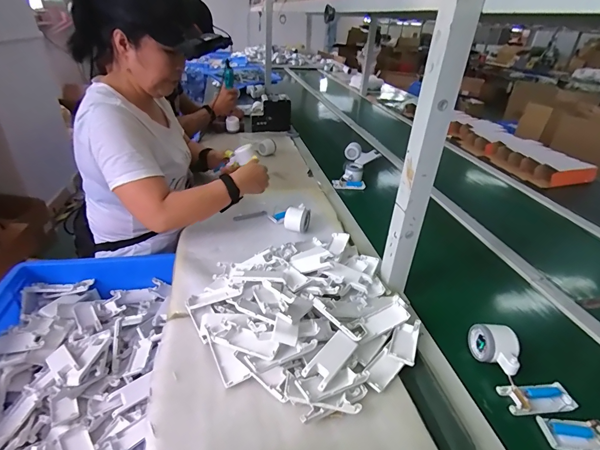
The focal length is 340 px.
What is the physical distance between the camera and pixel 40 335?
2.261 feet

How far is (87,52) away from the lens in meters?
0.78

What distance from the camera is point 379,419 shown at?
0.47 metres

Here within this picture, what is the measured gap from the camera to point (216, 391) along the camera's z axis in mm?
476

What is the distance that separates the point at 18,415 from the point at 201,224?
1.590 ft

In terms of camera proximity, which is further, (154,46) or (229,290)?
(154,46)

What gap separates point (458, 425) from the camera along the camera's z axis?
0.46m

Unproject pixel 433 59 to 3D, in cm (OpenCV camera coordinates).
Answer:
(19.3, -24.0, 49.1)

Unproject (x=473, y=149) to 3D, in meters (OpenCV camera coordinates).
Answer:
(0.770, -0.337, 1.522)

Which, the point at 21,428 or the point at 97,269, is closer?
the point at 21,428

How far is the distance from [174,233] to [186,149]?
24.6 cm

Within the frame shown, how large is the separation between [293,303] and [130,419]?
34.7 centimetres

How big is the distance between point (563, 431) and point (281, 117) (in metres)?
1.38

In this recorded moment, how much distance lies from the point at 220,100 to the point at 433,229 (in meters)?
1.00

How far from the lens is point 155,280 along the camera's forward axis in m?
0.83

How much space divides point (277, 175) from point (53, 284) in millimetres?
679

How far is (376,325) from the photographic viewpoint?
0.58m

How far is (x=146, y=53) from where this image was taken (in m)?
0.73

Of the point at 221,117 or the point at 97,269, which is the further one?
the point at 221,117

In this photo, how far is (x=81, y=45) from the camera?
77.0 centimetres

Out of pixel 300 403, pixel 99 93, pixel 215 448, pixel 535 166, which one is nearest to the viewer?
pixel 215 448

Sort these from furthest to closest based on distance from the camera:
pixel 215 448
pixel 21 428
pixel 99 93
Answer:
1. pixel 99 93
2. pixel 21 428
3. pixel 215 448

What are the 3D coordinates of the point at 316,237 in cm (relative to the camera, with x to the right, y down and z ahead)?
(3.8, 3.0, 82.4)
